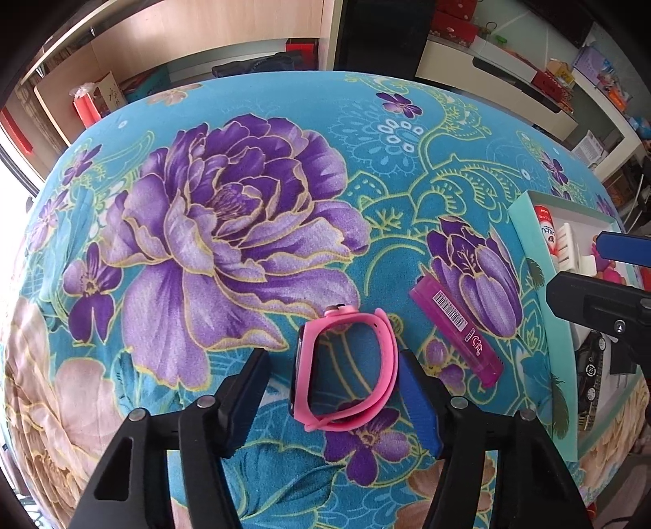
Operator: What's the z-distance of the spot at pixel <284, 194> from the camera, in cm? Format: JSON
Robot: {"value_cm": 15.3}
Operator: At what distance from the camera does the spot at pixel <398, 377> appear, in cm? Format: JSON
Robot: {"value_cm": 11.6}
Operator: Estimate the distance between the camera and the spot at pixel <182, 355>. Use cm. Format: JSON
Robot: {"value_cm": 11.6}
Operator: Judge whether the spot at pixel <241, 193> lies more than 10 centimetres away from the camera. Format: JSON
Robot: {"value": true}
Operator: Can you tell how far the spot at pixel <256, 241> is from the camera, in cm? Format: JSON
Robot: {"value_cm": 14.1}
